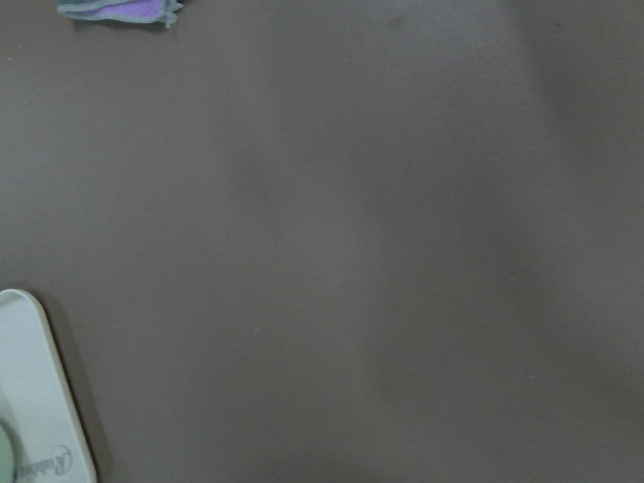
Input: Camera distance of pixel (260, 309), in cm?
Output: 37.2 centimeters
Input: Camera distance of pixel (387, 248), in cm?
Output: 33.6 centimeters
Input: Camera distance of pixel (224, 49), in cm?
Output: 36.7 centimeters
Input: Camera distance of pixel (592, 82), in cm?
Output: 28.9 centimeters
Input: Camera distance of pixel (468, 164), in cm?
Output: 31.5 centimeters
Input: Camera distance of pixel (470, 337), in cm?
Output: 32.2 centimeters
